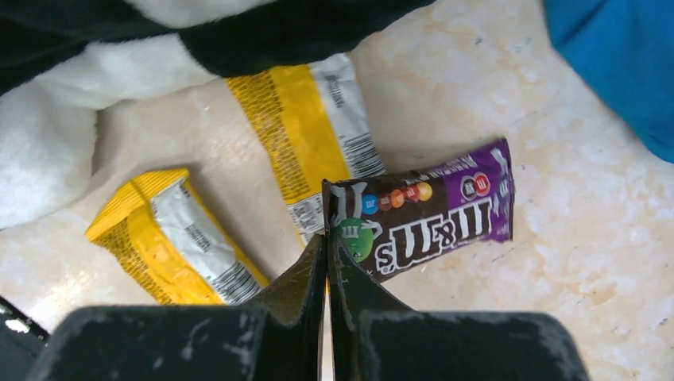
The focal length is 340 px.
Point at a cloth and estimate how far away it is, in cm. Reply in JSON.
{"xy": [611, 35], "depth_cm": 16.2}
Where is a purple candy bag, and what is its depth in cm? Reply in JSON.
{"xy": [405, 216], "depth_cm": 15.7}
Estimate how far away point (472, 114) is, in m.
0.19
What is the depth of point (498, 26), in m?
0.18
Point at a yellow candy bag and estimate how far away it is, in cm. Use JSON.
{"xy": [155, 226], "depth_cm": 16.5}
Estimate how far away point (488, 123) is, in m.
0.19
